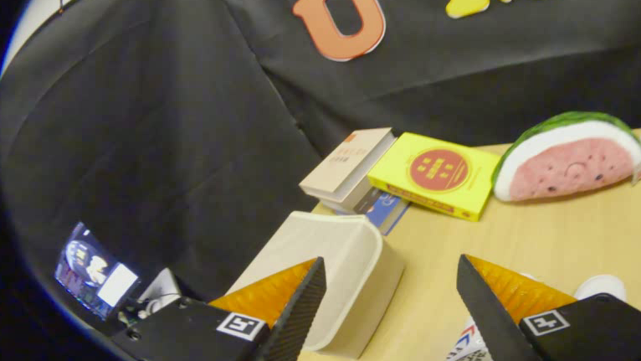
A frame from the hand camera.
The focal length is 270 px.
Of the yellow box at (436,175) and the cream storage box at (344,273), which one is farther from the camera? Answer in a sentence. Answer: I think the yellow box.
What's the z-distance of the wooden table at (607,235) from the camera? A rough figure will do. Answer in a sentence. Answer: The camera is 0.22 metres from the wooden table at (607,235).
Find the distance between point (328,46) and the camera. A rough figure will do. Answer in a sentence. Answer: That's 0.74 metres.
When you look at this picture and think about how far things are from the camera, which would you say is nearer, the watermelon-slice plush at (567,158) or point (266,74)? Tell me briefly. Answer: Closer: the watermelon-slice plush at (567,158)
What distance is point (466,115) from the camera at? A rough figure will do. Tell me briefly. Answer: Close to 0.61 metres.
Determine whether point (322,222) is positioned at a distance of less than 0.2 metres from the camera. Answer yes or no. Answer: No
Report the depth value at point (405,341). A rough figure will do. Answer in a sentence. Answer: It's about 0.33 metres away.
